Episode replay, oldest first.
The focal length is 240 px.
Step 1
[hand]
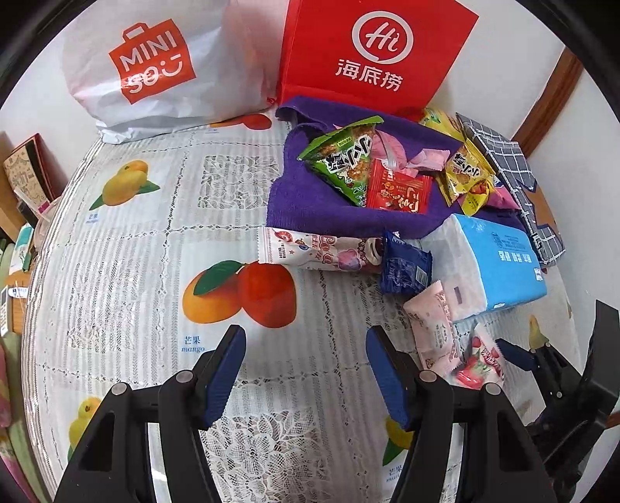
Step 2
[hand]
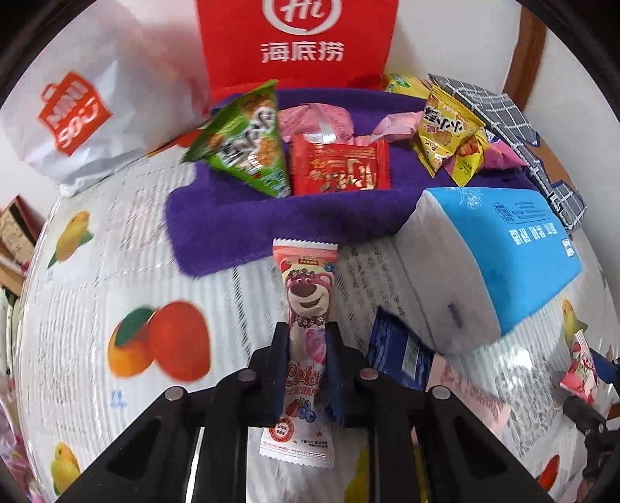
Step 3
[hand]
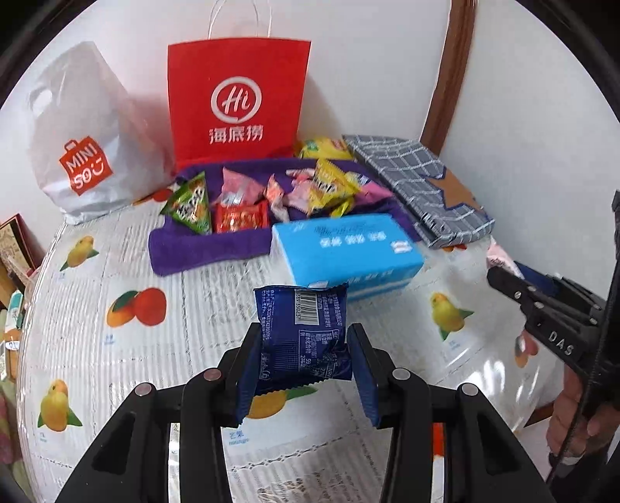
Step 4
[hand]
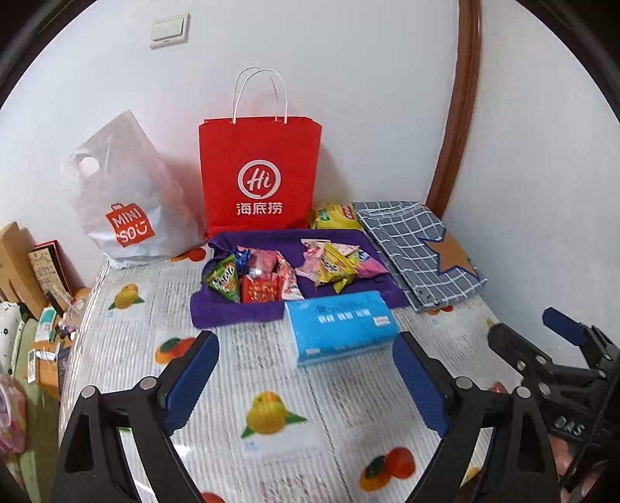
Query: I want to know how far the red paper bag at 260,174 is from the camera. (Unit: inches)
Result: About 16.9 inches from the camera.
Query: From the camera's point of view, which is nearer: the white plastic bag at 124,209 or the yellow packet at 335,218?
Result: The white plastic bag is closer.
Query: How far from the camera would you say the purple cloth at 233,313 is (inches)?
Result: Estimated at 13.4 inches.
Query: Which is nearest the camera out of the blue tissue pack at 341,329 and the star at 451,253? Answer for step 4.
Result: The blue tissue pack is closer to the camera.
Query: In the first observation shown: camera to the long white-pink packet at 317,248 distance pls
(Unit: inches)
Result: I'd estimate 6.7 inches.
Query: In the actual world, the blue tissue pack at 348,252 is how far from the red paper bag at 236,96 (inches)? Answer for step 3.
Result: Approximately 12.3 inches.
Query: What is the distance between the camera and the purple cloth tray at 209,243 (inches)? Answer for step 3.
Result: Somewhere near 9.7 inches.
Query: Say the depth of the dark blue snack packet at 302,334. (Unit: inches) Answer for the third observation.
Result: It's 4.1 inches away.
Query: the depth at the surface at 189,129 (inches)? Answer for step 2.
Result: Looks like 9.5 inches.
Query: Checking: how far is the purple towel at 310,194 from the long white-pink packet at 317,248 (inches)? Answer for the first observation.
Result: Around 1.6 inches.
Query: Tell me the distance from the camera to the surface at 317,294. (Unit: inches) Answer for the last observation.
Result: I'd say 17.0 inches.
